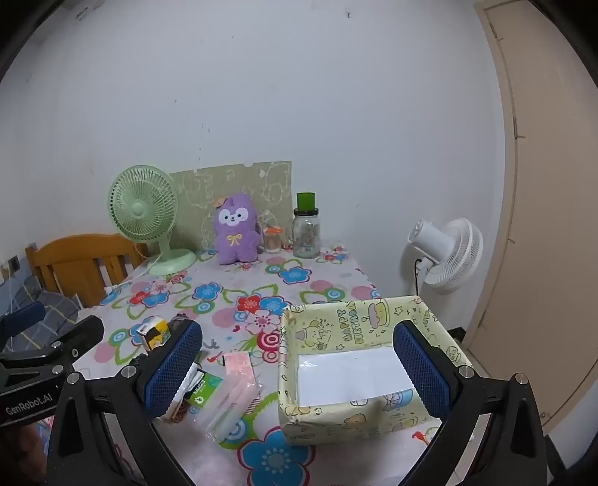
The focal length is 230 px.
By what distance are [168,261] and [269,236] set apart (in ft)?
1.092

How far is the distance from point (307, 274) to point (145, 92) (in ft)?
2.803

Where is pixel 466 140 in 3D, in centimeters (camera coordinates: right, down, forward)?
(73.9, -50.7, 71.1)

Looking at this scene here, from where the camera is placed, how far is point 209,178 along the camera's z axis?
2.293 ft

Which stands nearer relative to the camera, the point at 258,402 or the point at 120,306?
the point at 258,402

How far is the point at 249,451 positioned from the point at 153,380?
0.719 ft

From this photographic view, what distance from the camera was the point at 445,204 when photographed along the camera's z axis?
0.817 metres

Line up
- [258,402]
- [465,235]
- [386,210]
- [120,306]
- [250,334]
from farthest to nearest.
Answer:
[386,210] → [465,235] → [120,306] → [250,334] → [258,402]

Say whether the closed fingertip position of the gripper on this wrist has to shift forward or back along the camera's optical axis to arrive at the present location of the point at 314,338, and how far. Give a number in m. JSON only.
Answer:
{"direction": "forward", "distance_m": 0.178}

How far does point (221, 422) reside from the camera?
0.686ft

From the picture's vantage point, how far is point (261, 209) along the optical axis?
29.91 inches

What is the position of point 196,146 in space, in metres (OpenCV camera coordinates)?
(-0.336, -0.364, 0.650)

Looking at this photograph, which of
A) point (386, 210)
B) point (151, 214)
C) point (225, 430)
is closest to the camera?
point (225, 430)

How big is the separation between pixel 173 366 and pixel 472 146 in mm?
1184

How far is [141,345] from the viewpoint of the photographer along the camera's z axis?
33.6 cm

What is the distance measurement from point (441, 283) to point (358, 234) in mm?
355

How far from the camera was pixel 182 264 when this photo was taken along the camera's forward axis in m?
0.645

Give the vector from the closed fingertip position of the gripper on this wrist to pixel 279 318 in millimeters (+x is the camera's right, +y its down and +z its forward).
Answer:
(-36, 82, 297)

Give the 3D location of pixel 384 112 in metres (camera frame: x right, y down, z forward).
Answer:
(0.309, -0.514, 0.665)

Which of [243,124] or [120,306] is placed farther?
[243,124]

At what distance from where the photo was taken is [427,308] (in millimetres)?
269

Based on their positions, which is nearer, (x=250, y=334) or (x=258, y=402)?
(x=258, y=402)

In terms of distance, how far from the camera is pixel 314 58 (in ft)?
1.867

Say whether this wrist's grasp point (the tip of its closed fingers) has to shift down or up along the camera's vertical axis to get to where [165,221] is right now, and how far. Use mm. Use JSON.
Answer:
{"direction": "up", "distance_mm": 128}

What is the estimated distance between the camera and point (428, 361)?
0.235ft

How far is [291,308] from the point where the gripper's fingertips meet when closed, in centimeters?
16.5

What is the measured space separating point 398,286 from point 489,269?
60.0 cm
